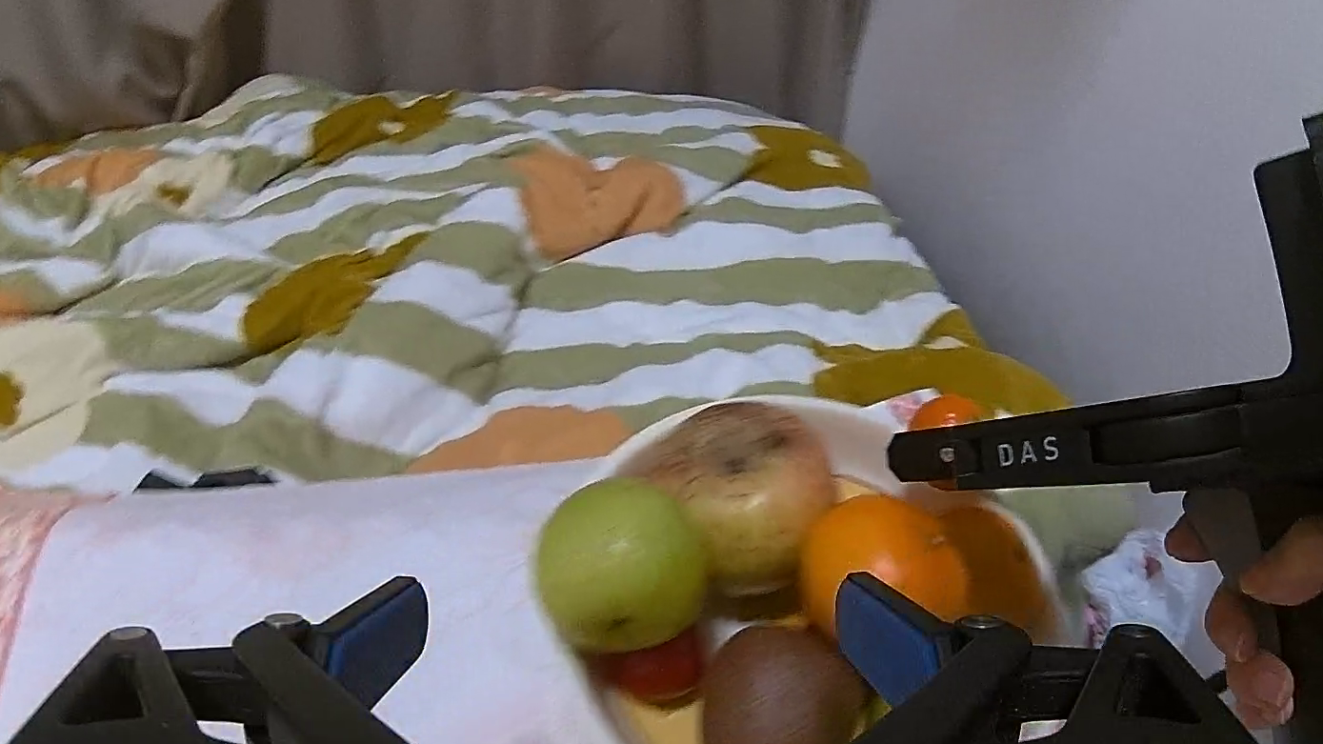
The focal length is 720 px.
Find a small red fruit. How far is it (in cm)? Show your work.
Location: (661, 673)
Edges: (615, 685), (701, 658)
Size in the image = √((701 − 615)² + (685 − 658)²) = 90 px
Real size ≈ 3.0 cm
Distance from the camera = focal length × real size / size in the image = 720 × 3.0 / 90 = 24.0 cm
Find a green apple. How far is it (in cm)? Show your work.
Location: (619, 566)
Edges: (607, 479), (631, 649)
Size in the image = √((631 − 607)² + (649 − 479)²) = 172 px
Real size ≈ 5.3 cm
Distance from the camera = focal length × real size / size in the image = 720 × 5.3 / 172 = 22.2 cm
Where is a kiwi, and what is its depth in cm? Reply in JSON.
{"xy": [783, 699], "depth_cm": 20.5}
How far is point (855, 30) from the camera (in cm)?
109.2
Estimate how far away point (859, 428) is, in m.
0.308
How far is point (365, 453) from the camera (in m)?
0.530
